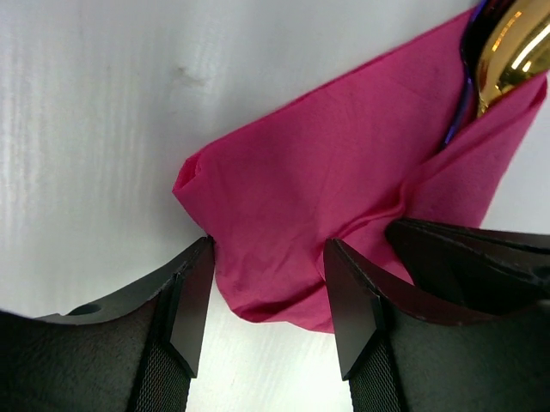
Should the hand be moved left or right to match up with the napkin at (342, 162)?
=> right
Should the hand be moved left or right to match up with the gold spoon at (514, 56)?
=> right
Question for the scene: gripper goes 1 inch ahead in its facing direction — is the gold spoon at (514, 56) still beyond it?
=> yes
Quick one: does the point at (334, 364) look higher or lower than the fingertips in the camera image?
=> lower
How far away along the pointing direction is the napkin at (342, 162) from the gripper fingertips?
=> around 0.034 metres
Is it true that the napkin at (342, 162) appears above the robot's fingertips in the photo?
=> yes
